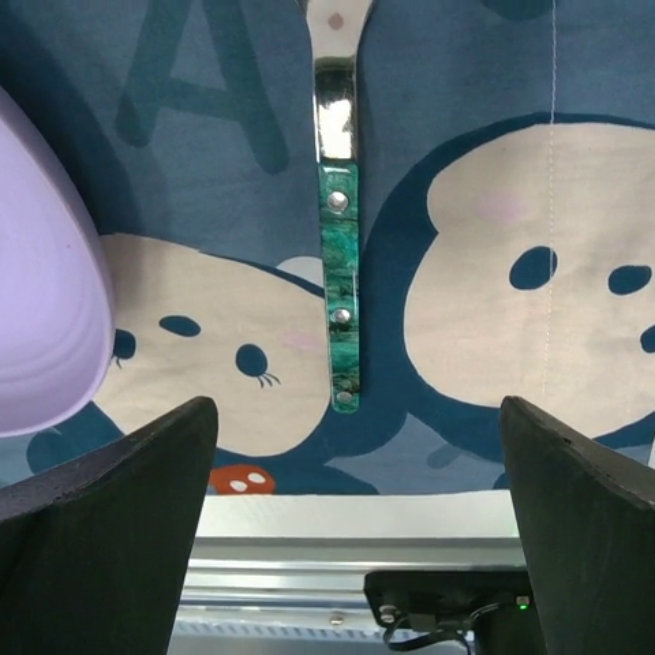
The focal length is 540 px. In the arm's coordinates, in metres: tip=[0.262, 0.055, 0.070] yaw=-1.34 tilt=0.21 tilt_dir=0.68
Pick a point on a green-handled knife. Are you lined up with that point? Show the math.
Green-handled knife: at (339, 246)
Spot straight below the gripper: (372, 292)
Gap right in the picture ~ -0.011 m
Gap up in the picture ~ 0.022 m
Picture right, in the arm's axes = (cos(yaw), sin(yaw)) = (cos(-1.34), sin(-1.34)) = (0.229, -0.973)
Picture up, in the arm's axes = (-sin(yaw), cos(yaw)) = (0.973, 0.229)
Move = gap right * picture right + gap up * picture up = -0.011 * (0.229, -0.973) + 0.022 * (0.973, 0.229) = (0.019, 0.016) m
New position = tip + move = (0.262, 0.055) + (0.019, 0.016) = (0.281, 0.071) m
Length of the move = sqrt(0.019**2 + 0.016**2) = 0.025 m
Lined up (within 0.02 m)? 0.025 >= 0.02, so no
